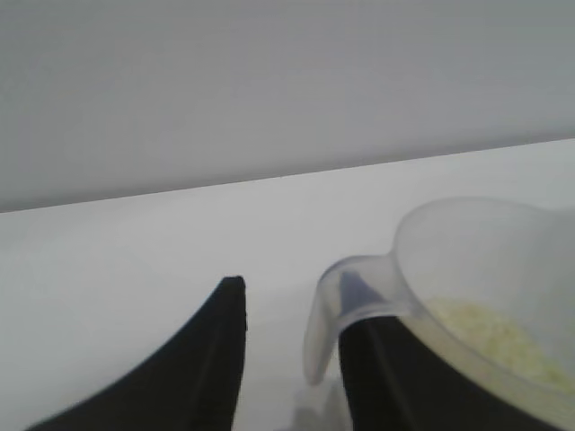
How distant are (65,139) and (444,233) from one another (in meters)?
0.21

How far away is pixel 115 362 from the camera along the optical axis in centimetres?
17.5

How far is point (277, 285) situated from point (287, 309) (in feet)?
0.05

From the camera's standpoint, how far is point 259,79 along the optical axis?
10.44 inches

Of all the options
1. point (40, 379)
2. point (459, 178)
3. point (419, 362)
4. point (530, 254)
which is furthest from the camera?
point (459, 178)

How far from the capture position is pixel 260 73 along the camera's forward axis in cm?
26.3

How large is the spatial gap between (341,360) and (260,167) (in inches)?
7.85

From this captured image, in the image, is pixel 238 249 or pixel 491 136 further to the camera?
pixel 491 136

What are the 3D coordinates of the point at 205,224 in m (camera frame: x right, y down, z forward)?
(-0.048, 0.011, 0.255)

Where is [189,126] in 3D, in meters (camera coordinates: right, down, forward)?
(-0.060, -0.045, 0.269)

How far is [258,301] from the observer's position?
20.6cm

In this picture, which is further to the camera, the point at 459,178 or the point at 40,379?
the point at 459,178

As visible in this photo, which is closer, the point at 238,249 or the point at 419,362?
the point at 419,362

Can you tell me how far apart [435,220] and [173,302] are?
15.0cm

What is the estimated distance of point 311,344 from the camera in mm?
186

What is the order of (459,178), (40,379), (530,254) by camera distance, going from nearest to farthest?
(40,379), (530,254), (459,178)

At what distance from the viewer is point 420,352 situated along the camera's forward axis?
84 mm

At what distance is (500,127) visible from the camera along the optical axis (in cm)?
34.3

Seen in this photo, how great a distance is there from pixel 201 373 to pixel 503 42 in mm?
299

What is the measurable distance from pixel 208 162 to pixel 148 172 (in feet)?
0.12

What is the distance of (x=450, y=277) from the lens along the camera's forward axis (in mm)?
211

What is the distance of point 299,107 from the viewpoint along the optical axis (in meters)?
0.28

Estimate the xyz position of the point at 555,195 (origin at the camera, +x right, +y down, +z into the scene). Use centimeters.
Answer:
(16.8, -0.5, 29.9)
